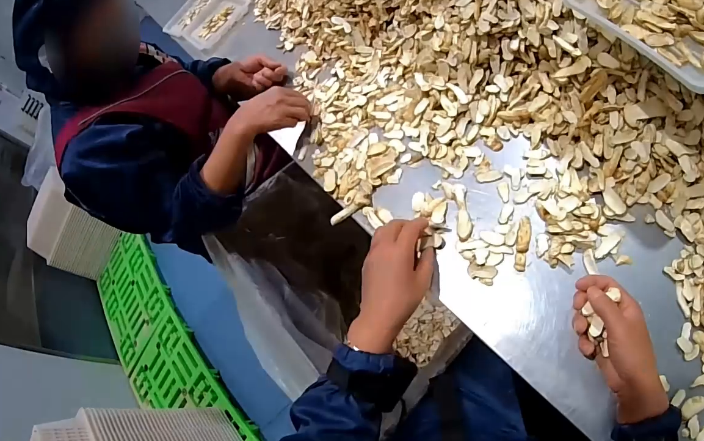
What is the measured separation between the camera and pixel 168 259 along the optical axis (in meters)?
2.012

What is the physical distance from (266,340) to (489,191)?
1.696 feet

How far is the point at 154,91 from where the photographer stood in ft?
1.976

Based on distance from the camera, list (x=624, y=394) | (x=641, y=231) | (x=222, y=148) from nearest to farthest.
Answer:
1. (x=624, y=394)
2. (x=641, y=231)
3. (x=222, y=148)

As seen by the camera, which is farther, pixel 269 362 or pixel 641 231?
pixel 269 362

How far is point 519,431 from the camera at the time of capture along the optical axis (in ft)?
1.291

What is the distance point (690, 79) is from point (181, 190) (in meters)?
0.724

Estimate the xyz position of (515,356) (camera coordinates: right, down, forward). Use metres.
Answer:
(0.189, 0.160, 0.388)

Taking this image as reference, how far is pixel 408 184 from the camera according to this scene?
52.5cm

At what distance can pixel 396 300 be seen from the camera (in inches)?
15.73

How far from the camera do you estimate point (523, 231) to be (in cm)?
42.7

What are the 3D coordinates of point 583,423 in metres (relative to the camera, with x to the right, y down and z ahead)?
(0.260, 0.235, 0.323)

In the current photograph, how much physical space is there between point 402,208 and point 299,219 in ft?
1.352

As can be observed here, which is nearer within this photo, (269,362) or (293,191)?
(269,362)

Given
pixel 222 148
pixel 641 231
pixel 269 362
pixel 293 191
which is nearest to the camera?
pixel 641 231

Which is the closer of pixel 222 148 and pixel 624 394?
pixel 624 394

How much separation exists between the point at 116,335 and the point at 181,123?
1.978 m

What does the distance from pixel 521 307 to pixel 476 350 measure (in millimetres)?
144

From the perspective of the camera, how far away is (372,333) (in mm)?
396

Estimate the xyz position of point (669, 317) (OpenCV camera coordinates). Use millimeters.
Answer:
(371, 113, 311)

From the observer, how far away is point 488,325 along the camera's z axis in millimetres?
412

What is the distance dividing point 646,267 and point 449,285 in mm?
259

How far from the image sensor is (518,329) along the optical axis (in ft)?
1.296
